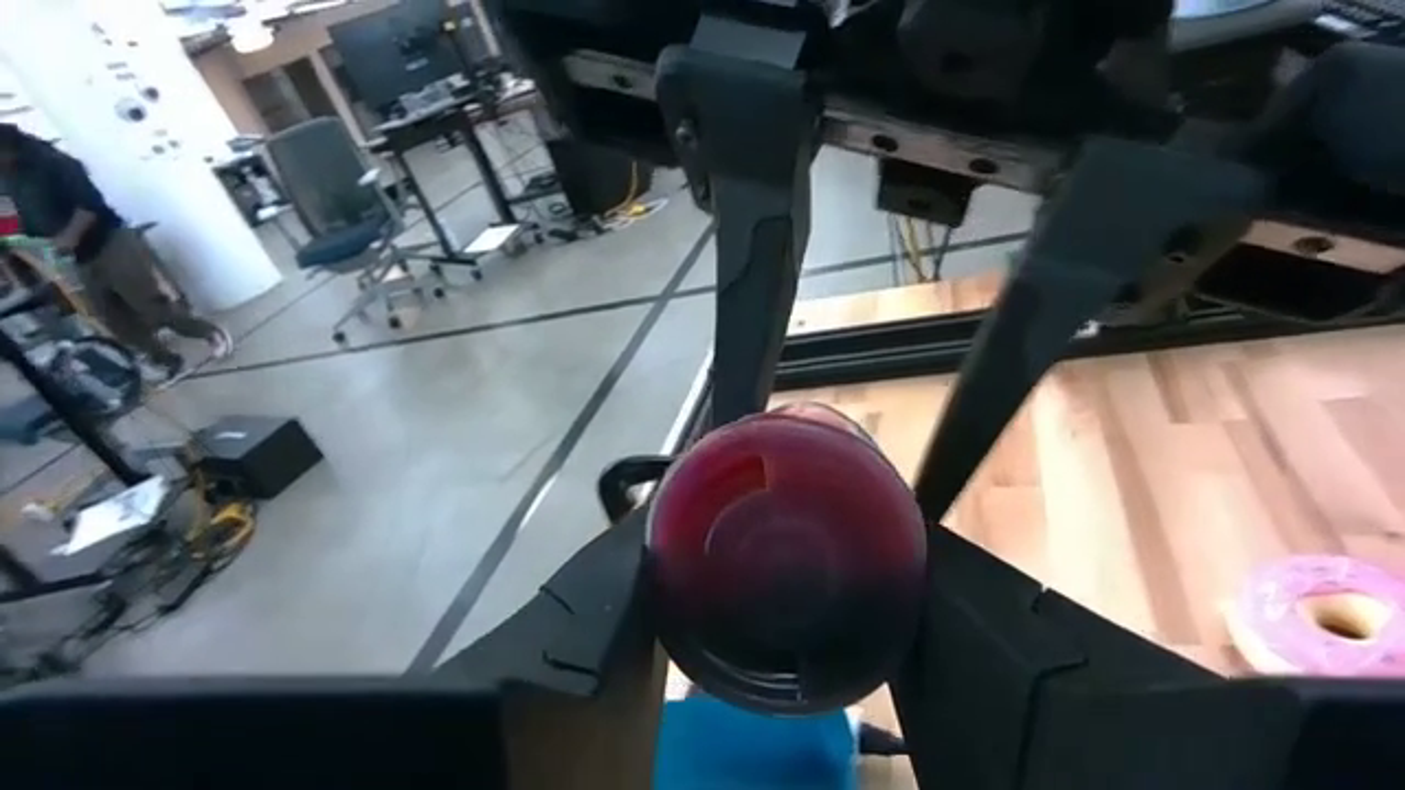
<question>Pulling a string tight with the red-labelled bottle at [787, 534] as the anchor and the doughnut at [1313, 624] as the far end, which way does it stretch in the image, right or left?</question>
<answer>right</answer>
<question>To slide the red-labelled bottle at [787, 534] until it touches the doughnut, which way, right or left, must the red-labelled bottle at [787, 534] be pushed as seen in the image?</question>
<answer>right</answer>
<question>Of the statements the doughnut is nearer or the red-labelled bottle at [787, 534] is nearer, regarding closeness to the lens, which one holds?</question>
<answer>the red-labelled bottle is nearer</answer>
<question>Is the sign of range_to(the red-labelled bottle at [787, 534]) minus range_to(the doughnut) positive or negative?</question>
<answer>negative</answer>
